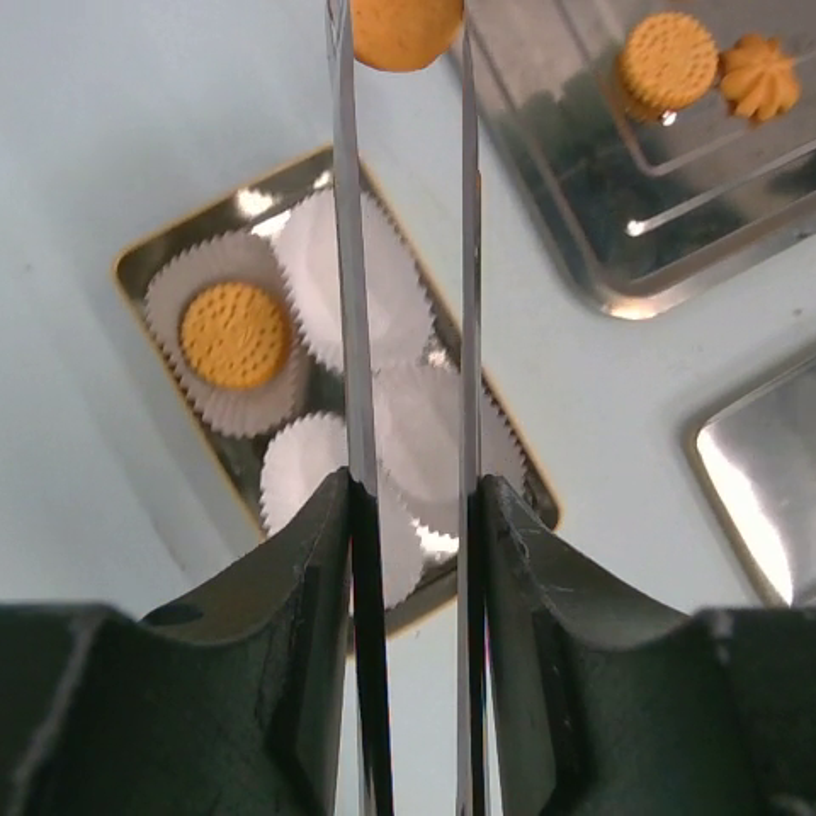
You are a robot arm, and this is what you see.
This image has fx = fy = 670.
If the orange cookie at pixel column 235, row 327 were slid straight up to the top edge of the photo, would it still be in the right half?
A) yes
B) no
B) no
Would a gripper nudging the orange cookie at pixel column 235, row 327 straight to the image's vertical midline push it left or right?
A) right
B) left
A) right
